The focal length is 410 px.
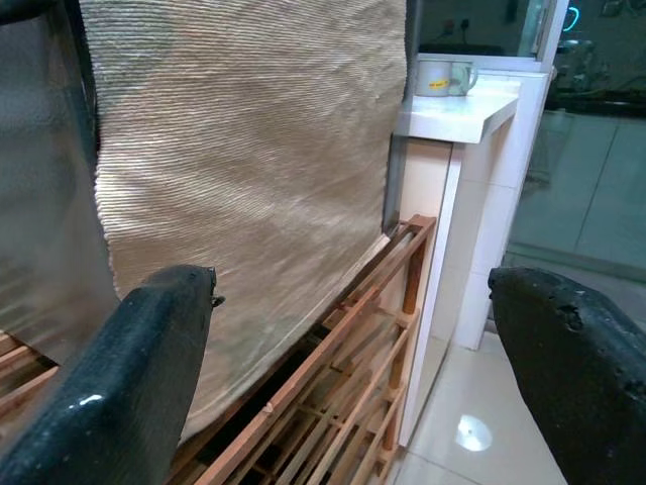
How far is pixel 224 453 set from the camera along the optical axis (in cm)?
26.2

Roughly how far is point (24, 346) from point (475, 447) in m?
0.912

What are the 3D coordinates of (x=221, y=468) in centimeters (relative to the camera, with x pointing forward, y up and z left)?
(25.2, -14.4, 6.4)

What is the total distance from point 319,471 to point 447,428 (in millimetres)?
573

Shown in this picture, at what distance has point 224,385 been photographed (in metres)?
0.270

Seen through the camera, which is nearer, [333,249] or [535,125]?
[333,249]

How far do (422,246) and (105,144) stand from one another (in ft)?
1.833

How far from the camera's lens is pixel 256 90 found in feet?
0.746

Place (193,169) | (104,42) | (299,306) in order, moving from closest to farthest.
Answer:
(104,42) → (193,169) → (299,306)

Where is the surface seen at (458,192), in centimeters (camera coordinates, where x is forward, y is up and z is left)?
(67.2, 7.4, -22.3)

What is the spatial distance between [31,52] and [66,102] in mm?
27

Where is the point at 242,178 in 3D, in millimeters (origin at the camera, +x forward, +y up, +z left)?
(236, 34, 47)

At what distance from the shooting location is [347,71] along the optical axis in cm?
30.9

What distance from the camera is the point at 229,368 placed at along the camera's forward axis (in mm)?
270

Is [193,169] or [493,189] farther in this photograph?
[493,189]

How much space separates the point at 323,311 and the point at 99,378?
0.332 metres

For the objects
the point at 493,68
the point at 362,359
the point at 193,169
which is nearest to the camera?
the point at 193,169

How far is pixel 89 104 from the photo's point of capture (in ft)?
0.568

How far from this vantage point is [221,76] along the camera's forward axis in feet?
0.670

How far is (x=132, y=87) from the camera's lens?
7.04 inches

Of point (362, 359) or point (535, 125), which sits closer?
point (362, 359)

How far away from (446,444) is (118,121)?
3.218 feet

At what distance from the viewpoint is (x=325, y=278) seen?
36.7 centimetres
